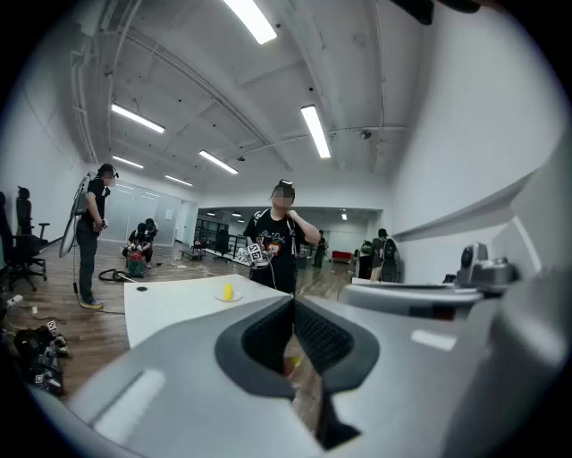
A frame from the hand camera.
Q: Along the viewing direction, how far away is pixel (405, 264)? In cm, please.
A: From the viewpoint of this photo, pixel (405, 264) is 192.0 cm away.
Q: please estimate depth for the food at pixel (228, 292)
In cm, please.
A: From the lens, the food at pixel (228, 292) is about 62.5 cm away.
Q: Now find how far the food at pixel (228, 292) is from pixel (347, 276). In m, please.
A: Between pixel (347, 276) and the food at pixel (228, 292), the distance is 4.454 m.
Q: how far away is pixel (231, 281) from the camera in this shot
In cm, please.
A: The depth of pixel (231, 281) is 86.1 cm.
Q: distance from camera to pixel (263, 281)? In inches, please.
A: Pixel (263, 281) lies at roughly 37.9 in from the camera.
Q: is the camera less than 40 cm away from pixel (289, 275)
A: no
